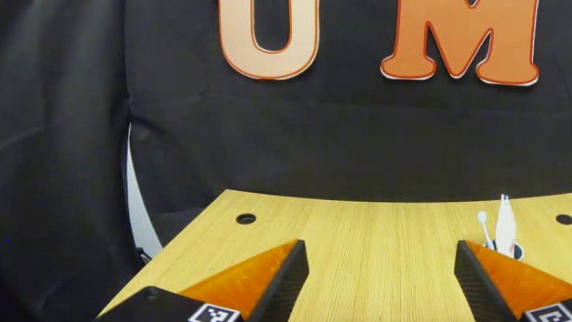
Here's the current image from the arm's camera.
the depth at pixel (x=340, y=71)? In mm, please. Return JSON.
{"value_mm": 458}
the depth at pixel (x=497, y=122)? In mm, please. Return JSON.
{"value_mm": 402}
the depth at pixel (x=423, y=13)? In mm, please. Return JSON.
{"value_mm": 355}
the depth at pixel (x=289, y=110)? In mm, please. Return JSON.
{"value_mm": 522}
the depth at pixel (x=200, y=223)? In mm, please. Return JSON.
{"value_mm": 575}
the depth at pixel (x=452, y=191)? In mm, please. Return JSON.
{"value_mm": 495}
